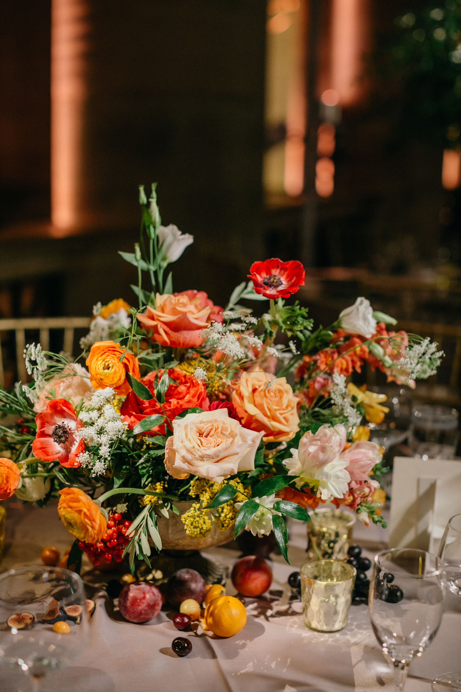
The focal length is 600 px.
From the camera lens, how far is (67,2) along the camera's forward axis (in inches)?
147

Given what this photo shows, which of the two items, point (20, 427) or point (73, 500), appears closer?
point (73, 500)

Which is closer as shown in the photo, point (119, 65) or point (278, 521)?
point (278, 521)

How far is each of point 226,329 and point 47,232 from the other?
281 centimetres

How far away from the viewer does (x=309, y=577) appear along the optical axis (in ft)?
2.87

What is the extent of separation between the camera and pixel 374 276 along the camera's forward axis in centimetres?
436

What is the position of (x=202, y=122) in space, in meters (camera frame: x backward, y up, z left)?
(-4.31, 1.61, 0.20)

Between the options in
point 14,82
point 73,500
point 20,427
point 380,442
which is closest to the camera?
point 73,500

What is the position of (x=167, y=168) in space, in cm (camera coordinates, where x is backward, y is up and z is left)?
(-417, 124, 44)

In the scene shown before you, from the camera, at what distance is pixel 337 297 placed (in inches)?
152

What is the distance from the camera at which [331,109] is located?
7098mm

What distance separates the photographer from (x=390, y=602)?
27.5 inches

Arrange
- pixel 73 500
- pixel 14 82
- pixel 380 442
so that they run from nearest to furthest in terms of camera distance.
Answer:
pixel 73 500
pixel 380 442
pixel 14 82

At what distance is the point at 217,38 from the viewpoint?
4.30 metres

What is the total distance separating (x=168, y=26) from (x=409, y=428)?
3.71 m

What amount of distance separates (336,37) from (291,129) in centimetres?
153

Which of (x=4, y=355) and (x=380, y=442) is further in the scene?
(x=4, y=355)

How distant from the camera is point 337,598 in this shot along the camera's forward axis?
0.86 m

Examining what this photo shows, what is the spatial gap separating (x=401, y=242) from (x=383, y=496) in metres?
5.30

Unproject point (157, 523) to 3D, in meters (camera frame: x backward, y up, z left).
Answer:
(-0.85, -0.25, 0.10)

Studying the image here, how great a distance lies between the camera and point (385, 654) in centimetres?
69

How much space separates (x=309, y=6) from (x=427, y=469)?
583 centimetres

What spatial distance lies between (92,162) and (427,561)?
364 centimetres
